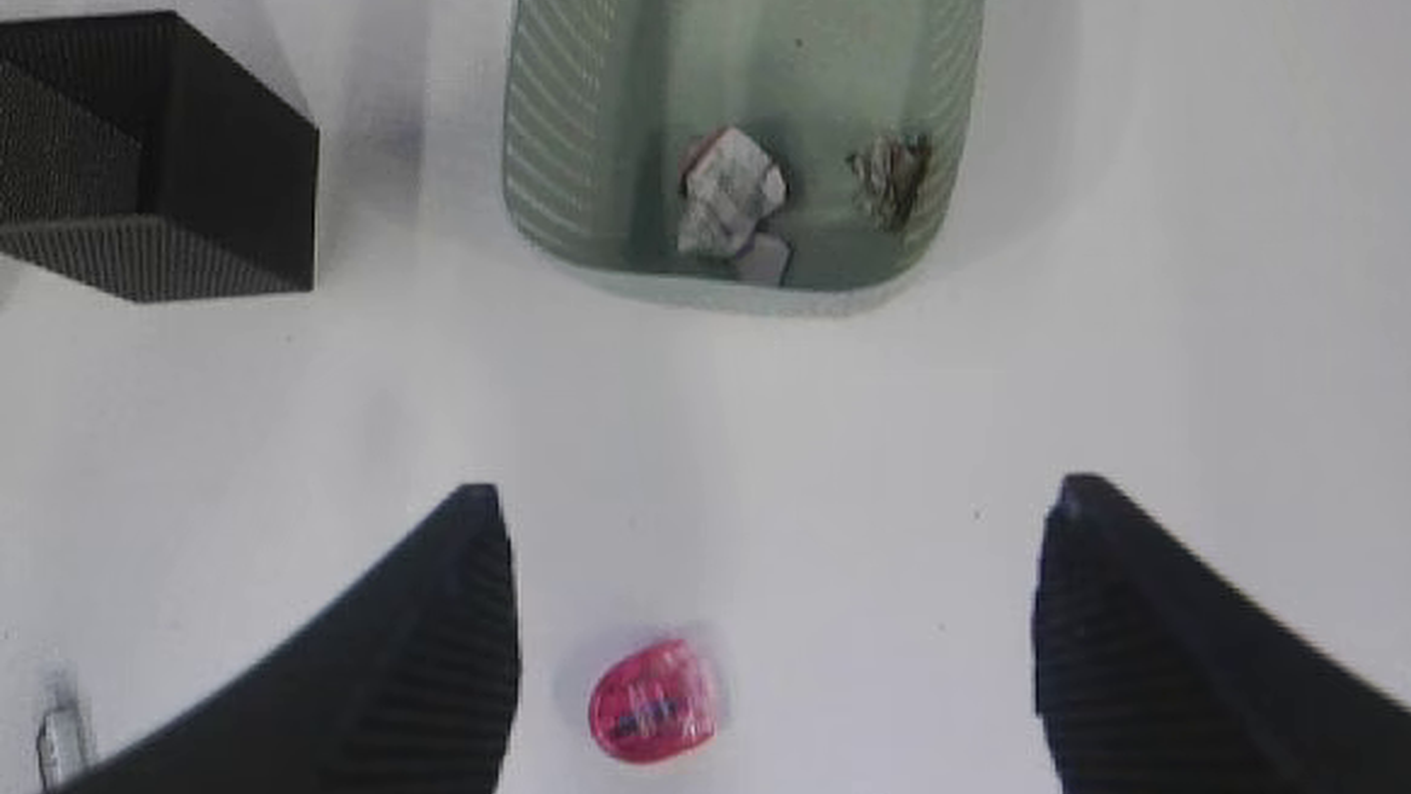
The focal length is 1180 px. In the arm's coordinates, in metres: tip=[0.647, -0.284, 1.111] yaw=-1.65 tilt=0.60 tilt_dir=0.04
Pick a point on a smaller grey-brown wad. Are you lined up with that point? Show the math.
Smaller grey-brown wad: pixel (891, 177)
Spot straight below the gripper: (819, 475)
Offset right in the image ≈ 0.030 m
Offset up in the image ≈ 0.114 m
Image right, in the arm's axes = (cos(yaw), sin(yaw)) = (cos(-1.65), sin(-1.65)) = (-0.079, -0.997)
Image up, in the arm's axes = (-sin(yaw), cos(yaw)) = (0.997, -0.079)
Move = offset right × image right + offset up × image up = 0.030 × (-0.079, -0.997) + 0.114 × (0.997, -0.079) = (0.111, -0.039) m
Target = tip + move = (0.647, -0.284) + (0.111, -0.039) = (0.758, -0.323) m
Length of the move = √(0.111² + (-0.039)²) = 0.118 m
Lined up (within 0.02 m)? 0.118 ≥ 0.02, so no
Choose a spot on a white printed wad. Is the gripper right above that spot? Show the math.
White printed wad: pixel (732, 197)
Spot straight below the gripper: (819, 475)
Offset right in the image ≈ -0.031 m
Offset up in the image ≈ 0.103 m
Image right, in the arm's axes = (cos(yaw), sin(yaw)) = (cos(-1.65), sin(-1.65)) = (-0.079, -0.997)
Image up, in the arm's axes = (-sin(yaw), cos(yaw)) = (0.997, -0.079)
Move = offset right × image right + offset up × image up = -0.031 × (-0.079, -0.997) + 0.103 × (0.997, -0.079) = (0.105, 0.023) m
Target = tip + move = (0.647, -0.284) + (0.105, 0.023) = (0.752, -0.261) m
Length of the move = √(0.105² + 0.023²) = 0.107 m
Lined up (within 0.02 m)? 0.107 ≥ 0.02, so no
